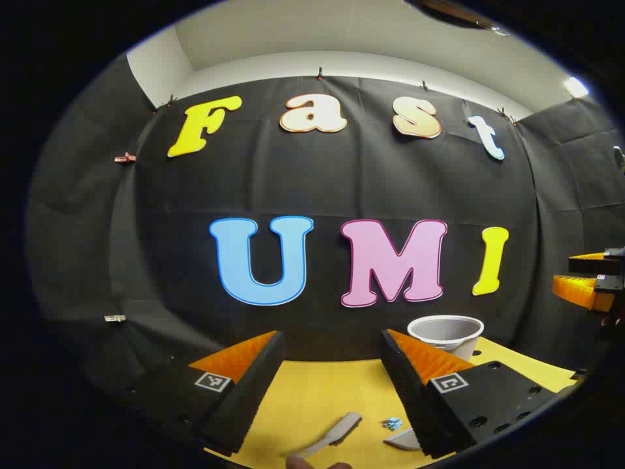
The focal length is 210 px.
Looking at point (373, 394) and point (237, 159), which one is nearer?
point (373, 394)

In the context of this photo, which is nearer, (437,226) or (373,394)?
(373,394)

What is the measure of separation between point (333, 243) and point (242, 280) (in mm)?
304

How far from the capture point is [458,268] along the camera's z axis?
59.1 centimetres

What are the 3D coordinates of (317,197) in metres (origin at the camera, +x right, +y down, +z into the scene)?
(0.013, -0.128, 0.616)

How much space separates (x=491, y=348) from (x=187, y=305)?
1.220 m

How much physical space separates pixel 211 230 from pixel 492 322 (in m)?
1.179

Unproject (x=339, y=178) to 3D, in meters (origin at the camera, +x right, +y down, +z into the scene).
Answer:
(0.081, -0.198, 0.617)

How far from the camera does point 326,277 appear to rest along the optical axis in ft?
1.989

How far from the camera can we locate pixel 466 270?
0.587 meters

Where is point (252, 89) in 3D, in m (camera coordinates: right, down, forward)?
(-0.281, -0.713, 0.671)

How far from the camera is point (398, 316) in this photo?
59.3cm

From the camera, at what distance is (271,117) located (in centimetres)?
64.8

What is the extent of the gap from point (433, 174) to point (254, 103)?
0.753 m

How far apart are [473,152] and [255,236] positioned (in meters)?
0.919

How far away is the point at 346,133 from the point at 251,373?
0.739 meters

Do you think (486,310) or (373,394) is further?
(486,310)

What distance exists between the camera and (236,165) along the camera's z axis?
629 mm

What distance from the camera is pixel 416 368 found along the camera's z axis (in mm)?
79

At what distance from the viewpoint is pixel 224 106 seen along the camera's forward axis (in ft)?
2.183

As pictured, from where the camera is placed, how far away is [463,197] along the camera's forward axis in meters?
0.602
